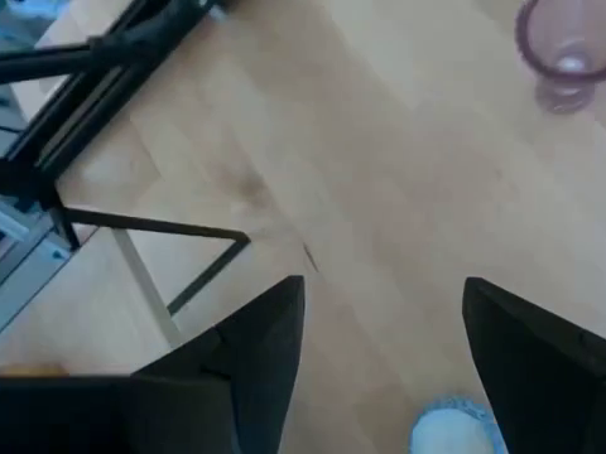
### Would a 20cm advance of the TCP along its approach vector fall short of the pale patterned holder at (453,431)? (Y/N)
N.

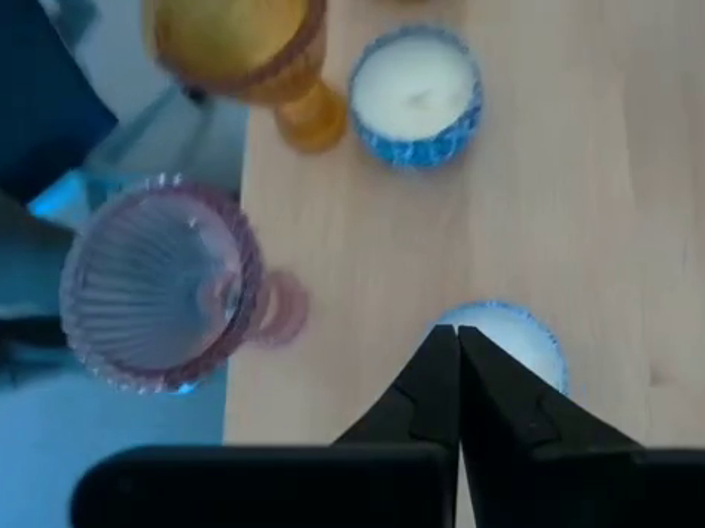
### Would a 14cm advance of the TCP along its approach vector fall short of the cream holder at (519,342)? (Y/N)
N.

